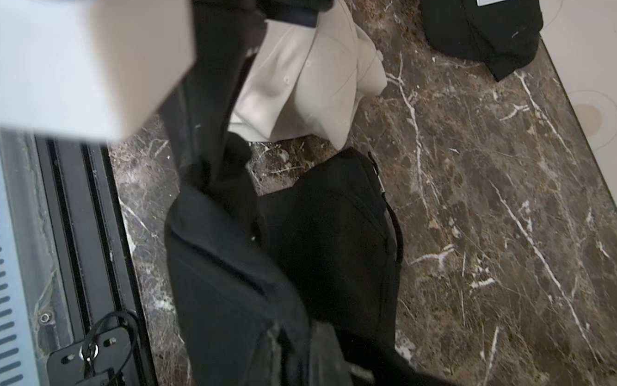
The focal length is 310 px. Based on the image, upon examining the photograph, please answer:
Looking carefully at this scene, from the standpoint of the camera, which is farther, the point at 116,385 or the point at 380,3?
the point at 380,3

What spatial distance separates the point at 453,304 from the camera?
423 millimetres

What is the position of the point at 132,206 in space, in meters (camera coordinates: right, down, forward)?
(-0.191, 0.012, 0.329)

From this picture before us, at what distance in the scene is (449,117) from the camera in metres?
0.465

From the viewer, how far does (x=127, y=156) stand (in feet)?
1.094

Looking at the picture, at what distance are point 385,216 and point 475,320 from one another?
0.667 feet

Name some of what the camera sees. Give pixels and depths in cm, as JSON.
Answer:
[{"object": "patched black cap", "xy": [482, 5], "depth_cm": 45.8}]

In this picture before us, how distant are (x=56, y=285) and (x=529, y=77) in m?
0.709

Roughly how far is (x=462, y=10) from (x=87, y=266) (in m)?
0.586

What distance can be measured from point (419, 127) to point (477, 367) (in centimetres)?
29.8

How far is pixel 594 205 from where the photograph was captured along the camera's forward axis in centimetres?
52.3

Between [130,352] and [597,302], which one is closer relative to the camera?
[130,352]

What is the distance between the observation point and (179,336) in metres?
0.327

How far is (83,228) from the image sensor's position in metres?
0.313

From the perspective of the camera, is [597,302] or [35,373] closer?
[35,373]

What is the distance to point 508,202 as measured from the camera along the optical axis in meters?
0.473

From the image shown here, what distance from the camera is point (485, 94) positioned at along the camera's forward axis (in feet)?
1.618

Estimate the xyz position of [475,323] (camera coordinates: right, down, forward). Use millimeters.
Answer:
(216, 156, 428)
